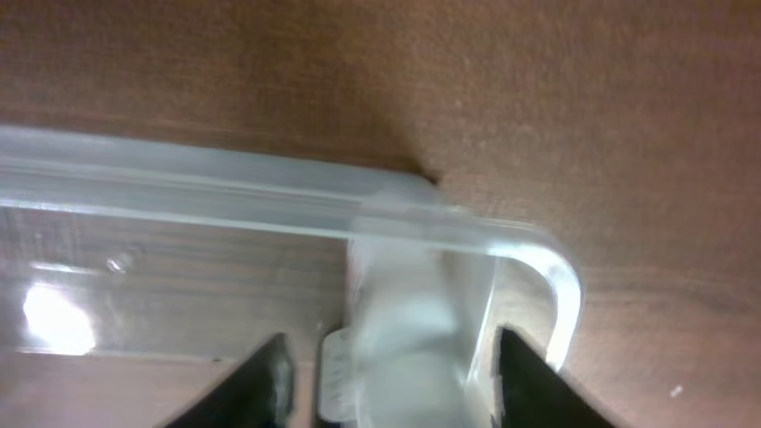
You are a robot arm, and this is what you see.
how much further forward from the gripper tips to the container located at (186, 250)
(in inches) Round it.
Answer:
approx. 3 inches
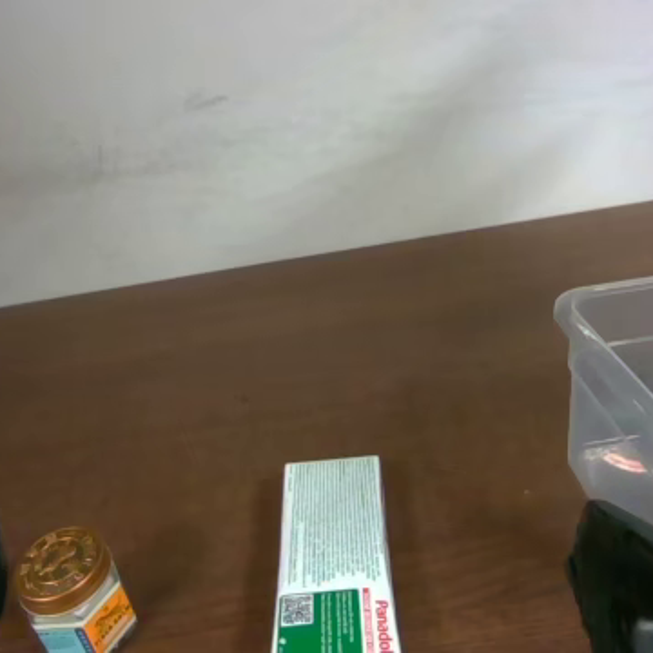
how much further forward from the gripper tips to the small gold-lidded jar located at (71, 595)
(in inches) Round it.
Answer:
approx. 4 inches
